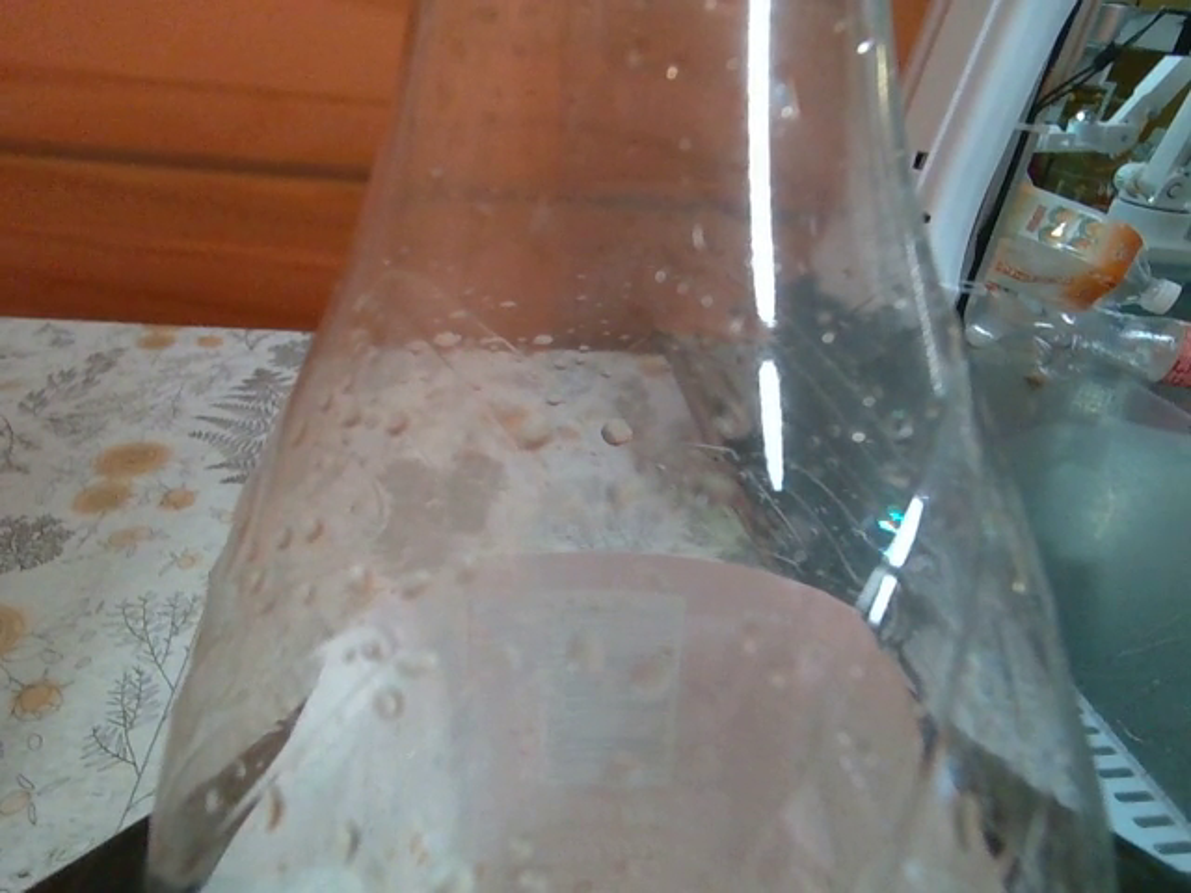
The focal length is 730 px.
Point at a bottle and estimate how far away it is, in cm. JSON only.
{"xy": [1065, 255], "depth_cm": 71.1}
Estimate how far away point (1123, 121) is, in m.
1.06
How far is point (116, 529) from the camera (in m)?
0.39
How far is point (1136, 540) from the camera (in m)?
0.49
